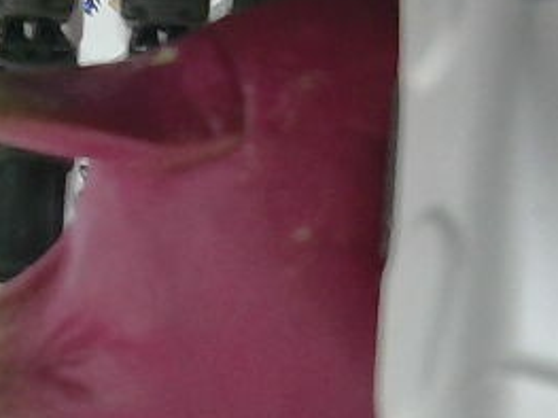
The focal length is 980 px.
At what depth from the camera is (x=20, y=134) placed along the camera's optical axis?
0.106 meters

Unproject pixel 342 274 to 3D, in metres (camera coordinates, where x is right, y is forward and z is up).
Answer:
(0.006, 0.092, -0.006)

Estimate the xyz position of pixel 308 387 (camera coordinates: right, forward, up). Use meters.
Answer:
(0.003, 0.094, -0.017)

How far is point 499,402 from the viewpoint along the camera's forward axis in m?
0.068

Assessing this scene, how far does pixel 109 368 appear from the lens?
0.105 meters

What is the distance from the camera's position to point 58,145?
10.4cm

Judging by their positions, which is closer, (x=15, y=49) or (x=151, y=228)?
(x=151, y=228)

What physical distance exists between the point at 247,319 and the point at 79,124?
27 mm

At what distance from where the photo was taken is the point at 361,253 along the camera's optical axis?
0.092 metres

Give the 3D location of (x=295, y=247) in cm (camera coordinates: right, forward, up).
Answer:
(0.2, 9.3, -0.4)

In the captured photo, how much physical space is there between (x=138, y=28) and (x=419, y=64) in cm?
9.1

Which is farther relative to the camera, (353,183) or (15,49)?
(15,49)

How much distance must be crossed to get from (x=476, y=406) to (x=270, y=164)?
0.034 m

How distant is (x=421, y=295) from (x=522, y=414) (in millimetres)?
12

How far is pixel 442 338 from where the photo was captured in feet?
0.237

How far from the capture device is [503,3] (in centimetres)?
7.8

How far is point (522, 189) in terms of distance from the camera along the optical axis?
7.3 cm

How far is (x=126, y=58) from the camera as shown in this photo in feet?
0.337

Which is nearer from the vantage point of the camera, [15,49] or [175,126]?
[175,126]

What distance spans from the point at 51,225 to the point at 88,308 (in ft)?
0.243
